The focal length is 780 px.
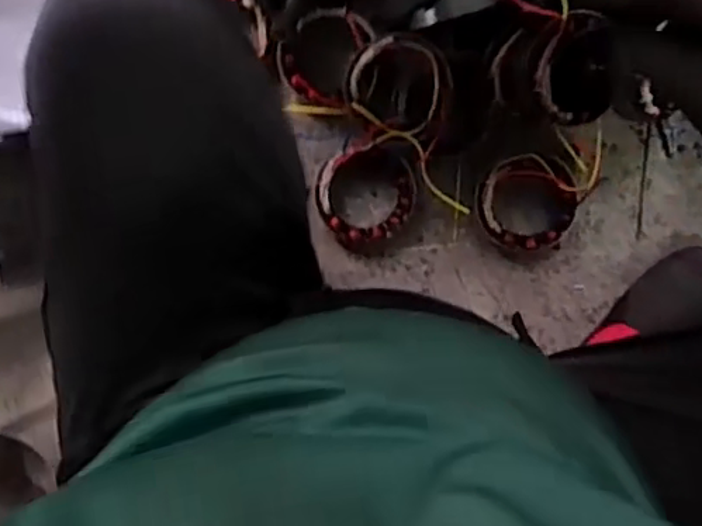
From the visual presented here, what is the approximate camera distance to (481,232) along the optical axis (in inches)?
36.65

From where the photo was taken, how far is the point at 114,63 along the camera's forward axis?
18.81 inches

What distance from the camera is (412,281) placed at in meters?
0.945

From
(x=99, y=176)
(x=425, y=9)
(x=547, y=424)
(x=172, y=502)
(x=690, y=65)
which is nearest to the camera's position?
(x=172, y=502)

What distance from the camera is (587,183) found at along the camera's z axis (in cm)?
87.7

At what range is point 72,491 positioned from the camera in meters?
0.306

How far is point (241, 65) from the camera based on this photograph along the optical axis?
0.495 meters

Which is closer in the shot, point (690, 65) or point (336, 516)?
point (336, 516)

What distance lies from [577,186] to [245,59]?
50.7cm

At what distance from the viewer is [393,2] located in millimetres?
775

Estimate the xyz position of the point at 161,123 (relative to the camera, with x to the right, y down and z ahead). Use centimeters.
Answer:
(-11.7, -8.7, 48.9)

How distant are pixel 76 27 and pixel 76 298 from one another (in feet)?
0.564

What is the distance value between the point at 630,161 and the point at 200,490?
2.464ft

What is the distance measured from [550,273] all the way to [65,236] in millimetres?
589

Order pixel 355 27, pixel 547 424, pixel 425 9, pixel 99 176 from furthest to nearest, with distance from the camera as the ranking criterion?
pixel 355 27 > pixel 425 9 > pixel 99 176 > pixel 547 424

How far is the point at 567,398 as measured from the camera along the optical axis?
1.469 ft

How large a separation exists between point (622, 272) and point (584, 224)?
77 mm

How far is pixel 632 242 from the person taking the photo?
0.926 m

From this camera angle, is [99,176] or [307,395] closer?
[307,395]

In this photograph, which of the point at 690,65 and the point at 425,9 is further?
the point at 425,9

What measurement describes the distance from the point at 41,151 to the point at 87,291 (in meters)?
0.094

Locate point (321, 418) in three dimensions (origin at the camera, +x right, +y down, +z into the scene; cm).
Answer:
(-1.4, 7.4, 37.3)

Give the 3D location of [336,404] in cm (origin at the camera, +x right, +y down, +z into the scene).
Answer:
(-0.7, 6.9, 38.2)
